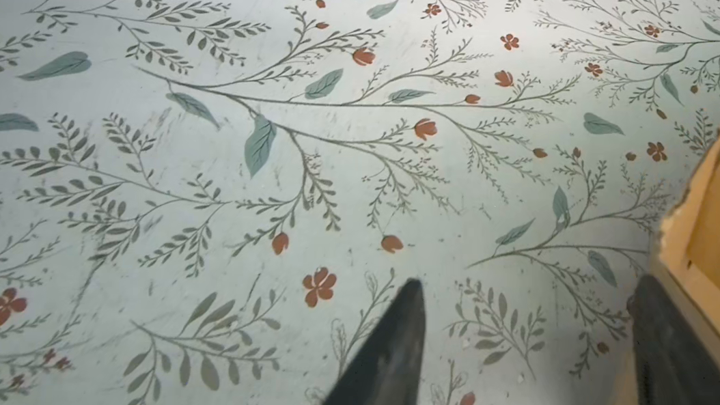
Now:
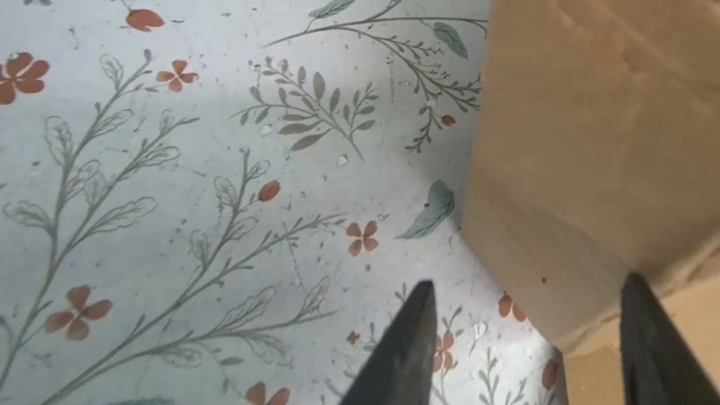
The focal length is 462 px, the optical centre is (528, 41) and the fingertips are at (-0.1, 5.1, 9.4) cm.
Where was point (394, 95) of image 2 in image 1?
[558, 319]
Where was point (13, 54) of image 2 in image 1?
[318, 268]
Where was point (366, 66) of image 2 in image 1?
[537, 290]
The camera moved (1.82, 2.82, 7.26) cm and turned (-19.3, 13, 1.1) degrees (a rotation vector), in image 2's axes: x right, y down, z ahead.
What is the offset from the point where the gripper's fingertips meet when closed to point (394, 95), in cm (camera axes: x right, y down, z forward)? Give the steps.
Same point in image 1: (558, 319)
Lens distortion: small
Without the rotation = (558, 319) rotated by (19.3, -13, -1.1) degrees = (458, 139)
Shift in x = 458 − 394 = 64 px
Pixels from centre = 458 − 528 = -70 px
Depth = (focal length × move right − pixels from centre × move ahead) ÷ shift = (462 × 1.82 − (-70) × 7.26) ÷ 64 = (840.84 − (-508.2)) ÷ 64 = 1349.04 ÷ 64 = 21.1 cm
Right of the camera ≈ -6.1 cm
Down from the camera ≈ 2.3 cm
From the fingertips = (right, down, depth) − fingertips = (-6.1, 2.3, 21.1) − (-0.1, 5.1, 9.4) = (-6.0, -2.8, 11.7) cm
Between the fingers? no
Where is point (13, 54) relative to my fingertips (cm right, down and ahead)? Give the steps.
Same point in image 1: (318, 268)
Lens distortion: small
Without the rotation = (318, 268) rotated by (19.3, -13, -1.1) degrees = (210, 118)
Shift in x = 210 − 13 = 197 px
Pixels from centre = 210 − 528 = -318 px
Depth = (focal length × move right − pixels from centre × move ahead) ÷ shift = (462 × 1.82 − (-318) × 7.26) ÷ 197 = (840.84 − (-2308.68)) ÷ 197 = 3149.52 ÷ 197 = 16.0 cm
Right of the camera = (x − centre x) × depth ÷ focal length = (13 − 528) × 16.0 ÷ 462 = -17.8 cm
Down from the camera = (y − centre y) × depth ÷ focal length = (54 − 41) × 16.0 ÷ 462 = 0.5 cm
From the fingertips = (right, down, depth) − fingertips = (-17.8, 0.5, 16.0) − (-0.1, 5.1, 9.4) = (-17.7, -4.6, 6.6) cm
Between the fingers? no
